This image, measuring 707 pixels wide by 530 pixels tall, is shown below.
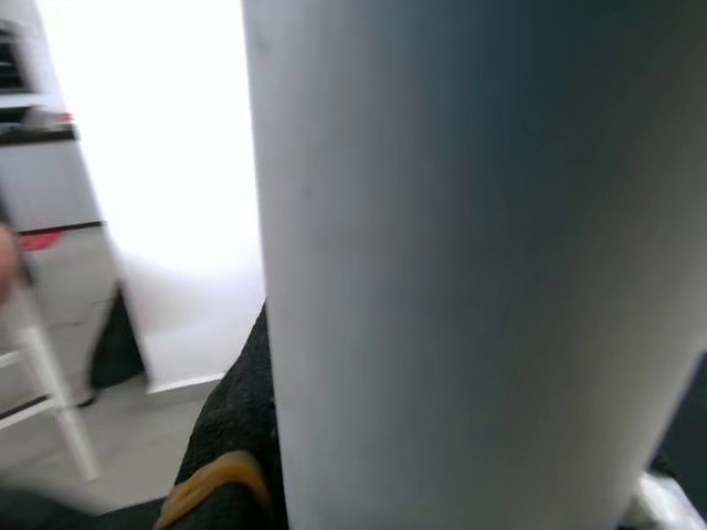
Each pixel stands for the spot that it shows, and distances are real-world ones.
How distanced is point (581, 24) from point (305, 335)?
0.145 ft

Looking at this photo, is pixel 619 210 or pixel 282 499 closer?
pixel 619 210

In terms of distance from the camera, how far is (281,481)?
0.07 meters

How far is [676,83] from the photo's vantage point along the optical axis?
41 mm

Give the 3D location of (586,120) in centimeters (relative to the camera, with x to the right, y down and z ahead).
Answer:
(2.1, -1.3, 4.1)

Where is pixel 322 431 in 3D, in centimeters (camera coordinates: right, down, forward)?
(-0.4, 2.3, 6.1)

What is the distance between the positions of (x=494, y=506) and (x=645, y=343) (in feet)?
0.10

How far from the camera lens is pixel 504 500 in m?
0.06

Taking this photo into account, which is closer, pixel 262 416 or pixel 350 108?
pixel 350 108

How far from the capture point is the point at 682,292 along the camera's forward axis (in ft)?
0.17

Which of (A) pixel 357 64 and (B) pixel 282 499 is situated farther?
(B) pixel 282 499

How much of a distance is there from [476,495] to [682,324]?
3.4cm

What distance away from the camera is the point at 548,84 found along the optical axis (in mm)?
40

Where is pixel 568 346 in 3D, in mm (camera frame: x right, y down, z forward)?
(24, 10, 50)

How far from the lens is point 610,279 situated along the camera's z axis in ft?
0.16

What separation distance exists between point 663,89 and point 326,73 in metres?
0.03

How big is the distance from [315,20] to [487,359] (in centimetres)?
4.1

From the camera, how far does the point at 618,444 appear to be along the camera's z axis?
0.198 feet

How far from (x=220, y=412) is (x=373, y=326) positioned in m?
0.03

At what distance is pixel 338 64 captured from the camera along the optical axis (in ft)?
0.14

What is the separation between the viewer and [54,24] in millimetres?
839
